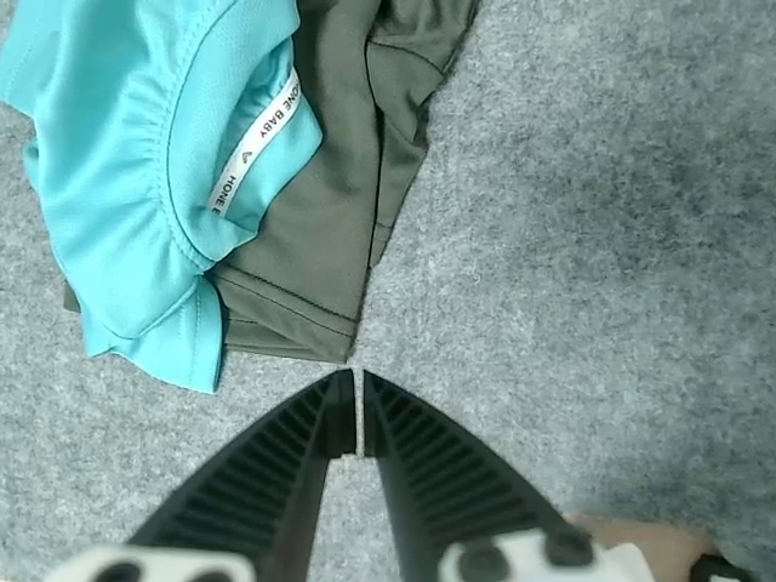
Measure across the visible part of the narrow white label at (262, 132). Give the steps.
Real size ≈ 6.3 cm
Opposite edges: (210, 210), (299, 80)
Size in the image = √((299 − 210)² + (210 − 80)²) = 158 px
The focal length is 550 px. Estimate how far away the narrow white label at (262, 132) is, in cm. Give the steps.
Distance = focal length × real size ÷ size in the image = 550 × 6.3 ÷ 158 = 21.9 cm
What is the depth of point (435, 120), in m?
0.22
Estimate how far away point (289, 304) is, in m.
0.24
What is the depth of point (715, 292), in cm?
20.7
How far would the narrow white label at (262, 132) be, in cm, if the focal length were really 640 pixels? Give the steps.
Distance = focal length × real size ÷ size in the image = 640 × 6.3 ÷ 158 = 25.5 cm
